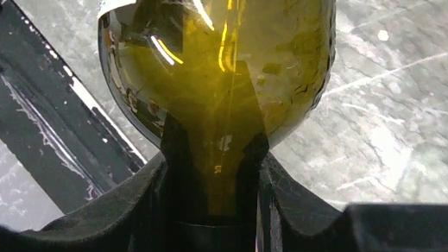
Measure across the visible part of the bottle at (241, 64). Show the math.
Physical size ≈ 6.8 cm
Endpoints: (102, 64), (331, 64)
Size in pixels = 331 - 102 = 229 px
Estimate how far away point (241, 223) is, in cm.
11.2
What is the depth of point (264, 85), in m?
0.100
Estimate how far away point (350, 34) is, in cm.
28.0
